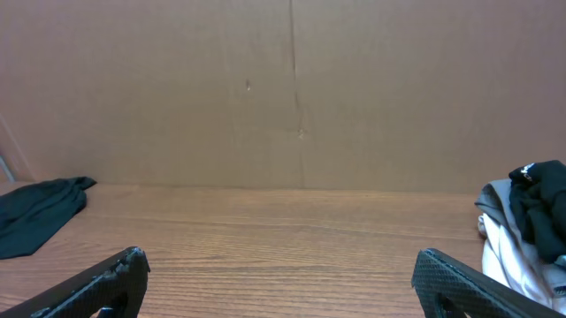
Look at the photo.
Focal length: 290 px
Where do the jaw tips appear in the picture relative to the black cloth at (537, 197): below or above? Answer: below
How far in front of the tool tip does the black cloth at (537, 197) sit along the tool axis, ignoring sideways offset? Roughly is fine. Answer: 0.21 m
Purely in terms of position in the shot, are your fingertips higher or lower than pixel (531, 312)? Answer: higher
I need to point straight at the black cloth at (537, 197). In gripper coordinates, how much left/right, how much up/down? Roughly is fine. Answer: 0.30 m to the right / 0.11 m down
